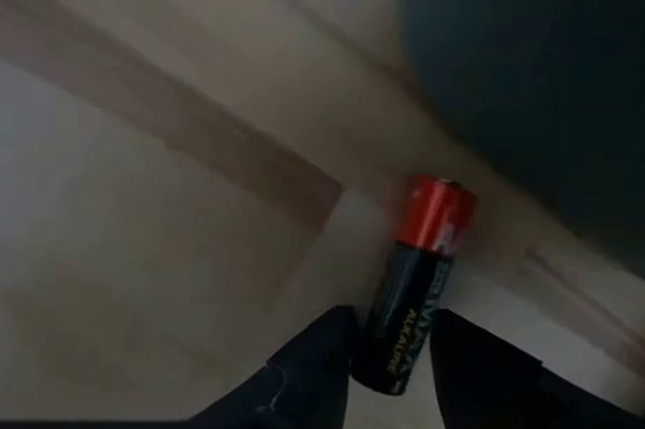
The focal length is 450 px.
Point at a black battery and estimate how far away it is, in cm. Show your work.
Location: (420, 265)
Edge pixels: (377, 391), (448, 180)
Apparent size = sqrt((448 - 377)**2 + (391 - 180)**2) = 223 px
Physical size ~ 4.8 cm
Depth = focal length * physical size / apparent size = 450 * 4.8 / 223 = 9.7 cm
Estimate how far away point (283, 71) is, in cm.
9.3
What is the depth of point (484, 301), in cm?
11.2
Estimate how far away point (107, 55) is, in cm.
8.6
